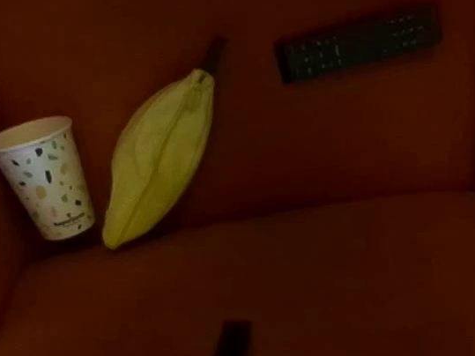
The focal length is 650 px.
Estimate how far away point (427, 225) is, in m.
0.72
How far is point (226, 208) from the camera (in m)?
0.77
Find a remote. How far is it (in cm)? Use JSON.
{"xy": [359, 43], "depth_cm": 71.0}
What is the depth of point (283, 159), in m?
0.76
